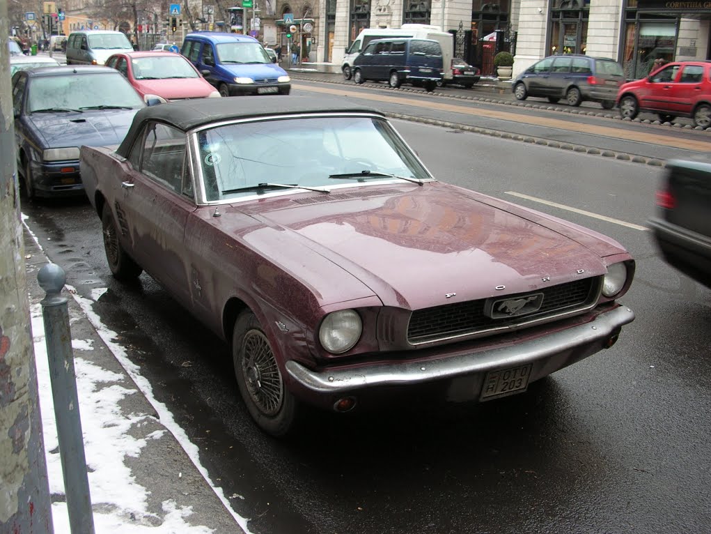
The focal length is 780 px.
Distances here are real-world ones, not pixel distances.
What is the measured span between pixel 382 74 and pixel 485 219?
30338 mm

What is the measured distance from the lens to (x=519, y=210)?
477cm

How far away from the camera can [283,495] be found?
3.48 meters

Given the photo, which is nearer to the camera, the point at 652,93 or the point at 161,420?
the point at 161,420

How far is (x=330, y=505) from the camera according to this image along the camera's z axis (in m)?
3.43

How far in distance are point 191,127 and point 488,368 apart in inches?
97.4

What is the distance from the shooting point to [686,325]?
565cm

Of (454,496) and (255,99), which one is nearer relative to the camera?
(454,496)

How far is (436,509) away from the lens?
3.41 meters

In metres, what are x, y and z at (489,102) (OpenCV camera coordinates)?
(4.47, -5.47, 26.03)

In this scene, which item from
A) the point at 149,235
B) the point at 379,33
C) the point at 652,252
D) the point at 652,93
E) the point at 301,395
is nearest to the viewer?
the point at 301,395

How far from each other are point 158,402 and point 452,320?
1.81 metres

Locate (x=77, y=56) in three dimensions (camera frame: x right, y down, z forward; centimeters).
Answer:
(-922, -699, 2600)

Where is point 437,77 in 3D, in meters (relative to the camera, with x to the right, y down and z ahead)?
(3.32, -7.63, 31.62)

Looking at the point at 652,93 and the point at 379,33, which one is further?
the point at 379,33

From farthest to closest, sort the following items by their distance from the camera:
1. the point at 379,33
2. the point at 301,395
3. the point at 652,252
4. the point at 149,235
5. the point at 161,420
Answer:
the point at 379,33
the point at 652,252
the point at 149,235
the point at 161,420
the point at 301,395

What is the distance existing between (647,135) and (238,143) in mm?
14716

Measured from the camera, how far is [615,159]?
13.6 metres

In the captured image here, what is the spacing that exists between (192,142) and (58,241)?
385 centimetres

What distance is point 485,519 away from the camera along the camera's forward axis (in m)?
3.34

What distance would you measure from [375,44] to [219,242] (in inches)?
1247

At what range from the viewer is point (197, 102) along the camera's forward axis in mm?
5438

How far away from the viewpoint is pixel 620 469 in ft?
12.3
